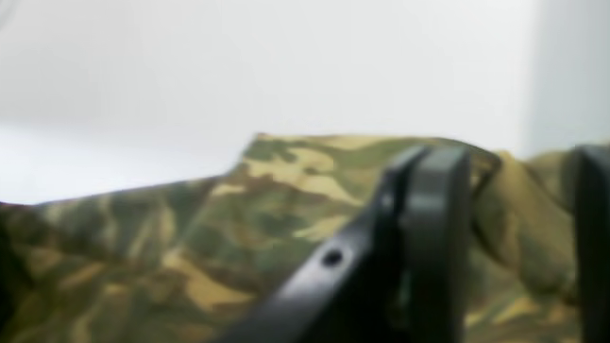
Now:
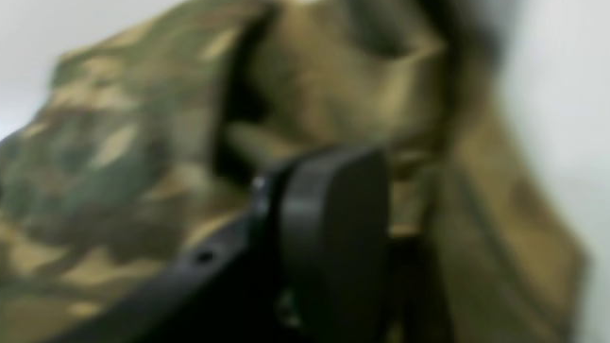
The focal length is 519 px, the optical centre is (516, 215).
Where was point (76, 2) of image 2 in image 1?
[271, 92]
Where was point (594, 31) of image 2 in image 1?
out of view
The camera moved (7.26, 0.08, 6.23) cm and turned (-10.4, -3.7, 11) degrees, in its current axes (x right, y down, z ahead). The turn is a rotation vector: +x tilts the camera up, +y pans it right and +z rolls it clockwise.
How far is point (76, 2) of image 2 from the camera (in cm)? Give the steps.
In image 1: (271, 92)
Lens distortion: too large to triangulate
Estimated depth ≈ 26.3 cm
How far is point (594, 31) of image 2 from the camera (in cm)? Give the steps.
In image 1: out of view, so can't triangulate
Estimated depth ≈ 13.2 cm
